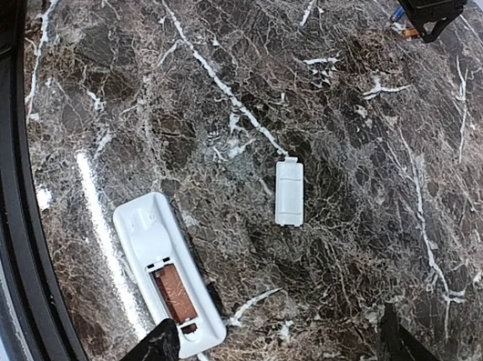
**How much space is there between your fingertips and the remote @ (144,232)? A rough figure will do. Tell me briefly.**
My estimate: 16 centimetres.

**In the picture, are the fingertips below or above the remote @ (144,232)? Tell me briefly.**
In the picture, the fingertips are below the remote @ (144,232).

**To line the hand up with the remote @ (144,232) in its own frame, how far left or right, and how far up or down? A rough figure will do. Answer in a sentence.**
The gripper should go 10 centimetres left and 5 centimetres down.

